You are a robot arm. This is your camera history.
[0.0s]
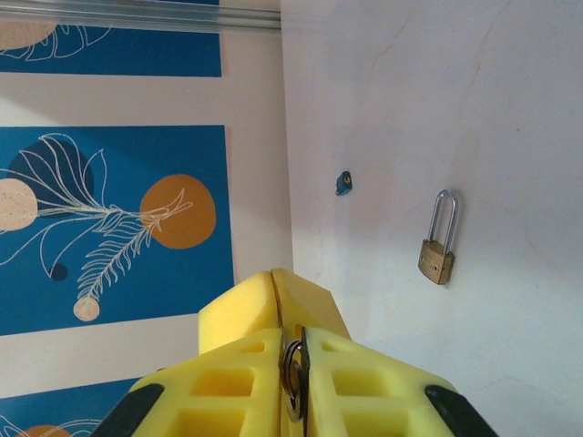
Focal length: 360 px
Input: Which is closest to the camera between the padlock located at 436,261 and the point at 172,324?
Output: the padlock located at 436,261
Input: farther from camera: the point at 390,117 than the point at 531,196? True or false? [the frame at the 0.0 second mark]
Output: true
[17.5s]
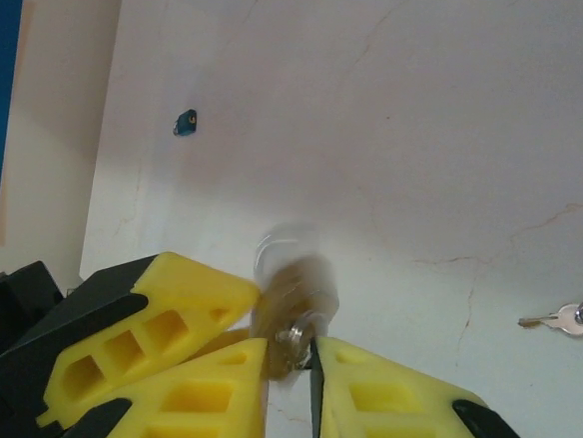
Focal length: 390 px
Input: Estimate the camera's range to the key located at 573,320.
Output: around 6.9 inches
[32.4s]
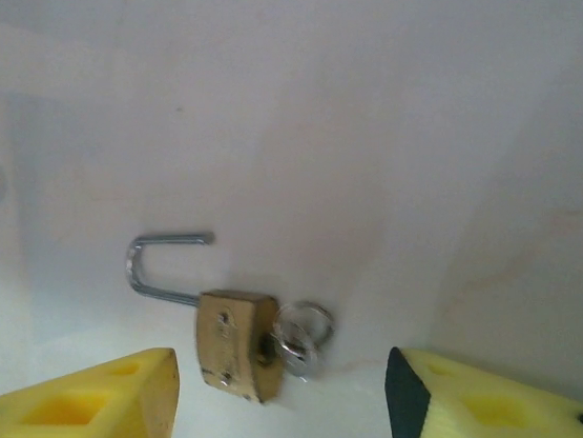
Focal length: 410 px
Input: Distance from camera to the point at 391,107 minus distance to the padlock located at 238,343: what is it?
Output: around -0.9 inches
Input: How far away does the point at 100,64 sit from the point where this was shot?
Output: around 7.0 inches
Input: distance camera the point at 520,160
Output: around 3.1 inches
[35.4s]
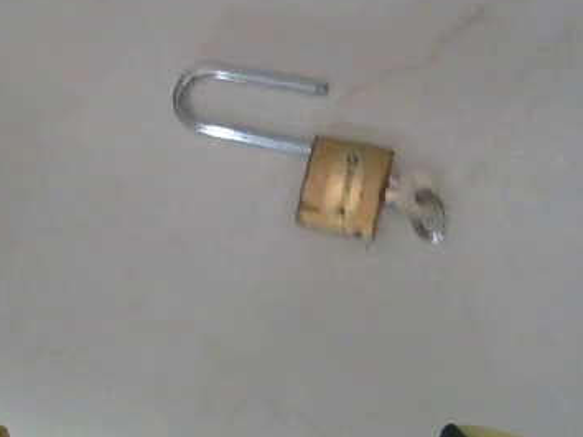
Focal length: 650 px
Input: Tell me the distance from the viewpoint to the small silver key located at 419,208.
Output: around 8.6 inches
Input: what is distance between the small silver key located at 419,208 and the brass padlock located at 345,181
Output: around 1.1 inches
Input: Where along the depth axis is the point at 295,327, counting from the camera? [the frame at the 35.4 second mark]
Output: around 8.8 inches
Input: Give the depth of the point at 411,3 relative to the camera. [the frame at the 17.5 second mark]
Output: around 9.8 inches
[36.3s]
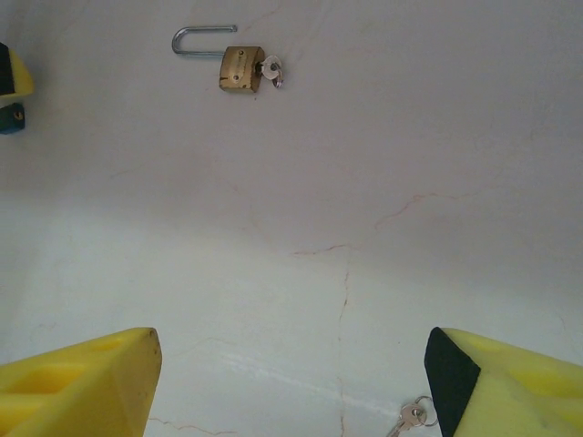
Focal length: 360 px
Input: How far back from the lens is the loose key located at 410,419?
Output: around 8.1 inches
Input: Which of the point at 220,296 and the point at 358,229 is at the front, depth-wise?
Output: the point at 358,229
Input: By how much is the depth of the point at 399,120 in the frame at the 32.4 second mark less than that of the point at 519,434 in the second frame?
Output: 3.8 inches
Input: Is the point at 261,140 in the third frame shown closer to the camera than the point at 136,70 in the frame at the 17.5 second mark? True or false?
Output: true
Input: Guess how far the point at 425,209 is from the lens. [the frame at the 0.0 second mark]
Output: around 12.1 inches
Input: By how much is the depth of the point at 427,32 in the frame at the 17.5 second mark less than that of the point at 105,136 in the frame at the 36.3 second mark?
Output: 2.3 inches
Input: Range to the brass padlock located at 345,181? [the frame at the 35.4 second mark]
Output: around 8.3 inches
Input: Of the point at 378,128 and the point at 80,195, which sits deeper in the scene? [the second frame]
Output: the point at 80,195
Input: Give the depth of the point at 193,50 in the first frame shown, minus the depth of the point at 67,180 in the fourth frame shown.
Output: 21.5 inches
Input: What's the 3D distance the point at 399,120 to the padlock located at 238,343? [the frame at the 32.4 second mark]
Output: around 2.9 inches
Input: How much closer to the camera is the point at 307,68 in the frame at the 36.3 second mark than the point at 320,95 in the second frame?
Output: 2.5 inches
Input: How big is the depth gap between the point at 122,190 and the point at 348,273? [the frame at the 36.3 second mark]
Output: around 2.7 inches
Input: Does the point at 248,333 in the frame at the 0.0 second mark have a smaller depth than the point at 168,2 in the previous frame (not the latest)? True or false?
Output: true
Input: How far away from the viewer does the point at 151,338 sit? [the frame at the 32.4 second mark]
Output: around 6.7 inches
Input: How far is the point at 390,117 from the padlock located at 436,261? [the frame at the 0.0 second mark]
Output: around 6.1 inches
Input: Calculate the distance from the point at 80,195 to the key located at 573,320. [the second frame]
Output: around 29.6 inches
